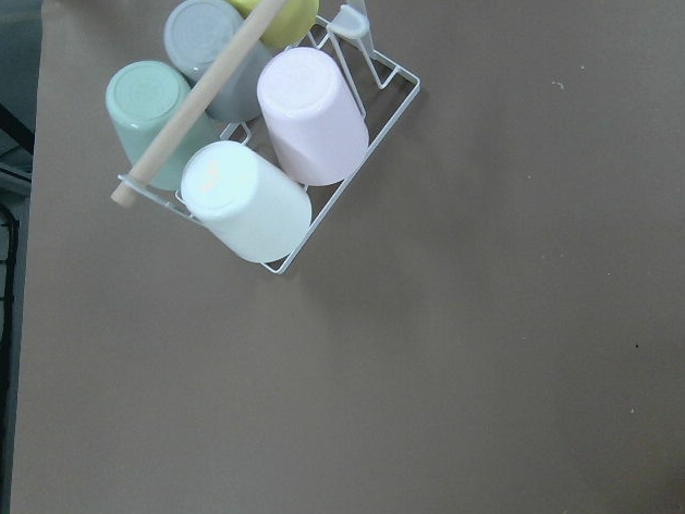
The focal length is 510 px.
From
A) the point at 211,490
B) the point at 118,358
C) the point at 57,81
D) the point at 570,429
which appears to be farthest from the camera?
the point at 57,81

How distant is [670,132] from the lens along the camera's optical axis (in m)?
0.444

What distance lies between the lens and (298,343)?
0.466 m

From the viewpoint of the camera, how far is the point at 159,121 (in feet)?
1.124

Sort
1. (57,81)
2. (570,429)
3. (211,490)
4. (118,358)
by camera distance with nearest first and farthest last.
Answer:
1. (570,429)
2. (211,490)
3. (118,358)
4. (57,81)

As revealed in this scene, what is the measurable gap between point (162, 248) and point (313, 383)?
198 mm

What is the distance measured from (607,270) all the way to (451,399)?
0.174m

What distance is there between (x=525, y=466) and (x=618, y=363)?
11.7 centimetres

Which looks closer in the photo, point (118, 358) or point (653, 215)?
point (653, 215)

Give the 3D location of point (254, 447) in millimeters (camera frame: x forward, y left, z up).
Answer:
(459, 80, -173)

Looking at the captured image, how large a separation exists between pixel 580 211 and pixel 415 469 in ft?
0.879

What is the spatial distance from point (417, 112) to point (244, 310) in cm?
24.8

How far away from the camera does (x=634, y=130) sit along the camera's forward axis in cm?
44.9

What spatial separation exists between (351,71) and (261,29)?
6.87 inches

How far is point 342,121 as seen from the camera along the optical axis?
0.350m

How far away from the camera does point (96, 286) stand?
1.648ft

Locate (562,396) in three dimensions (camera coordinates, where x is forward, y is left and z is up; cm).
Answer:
(42.7, -18.6, -11.9)

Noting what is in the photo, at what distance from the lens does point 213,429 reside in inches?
18.35

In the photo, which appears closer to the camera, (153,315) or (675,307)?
(675,307)

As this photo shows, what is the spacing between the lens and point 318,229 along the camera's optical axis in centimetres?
47.8

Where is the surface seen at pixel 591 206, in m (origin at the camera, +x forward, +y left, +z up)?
(0.445, -0.219, 0.045)

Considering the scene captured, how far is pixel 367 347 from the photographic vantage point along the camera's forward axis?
0.456m
